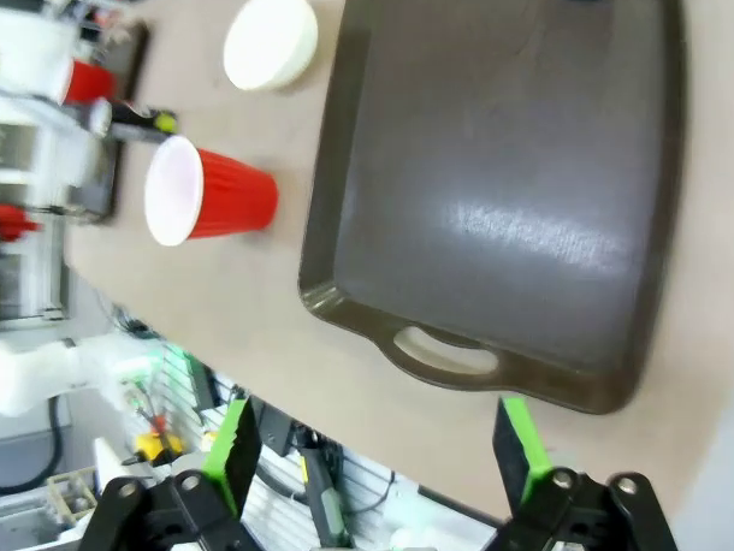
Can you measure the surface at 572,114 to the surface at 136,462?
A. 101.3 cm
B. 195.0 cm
A
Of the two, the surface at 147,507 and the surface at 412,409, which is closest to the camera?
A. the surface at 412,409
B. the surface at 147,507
B
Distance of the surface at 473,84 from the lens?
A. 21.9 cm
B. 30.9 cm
B
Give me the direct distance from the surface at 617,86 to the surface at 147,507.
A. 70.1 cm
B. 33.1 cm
B
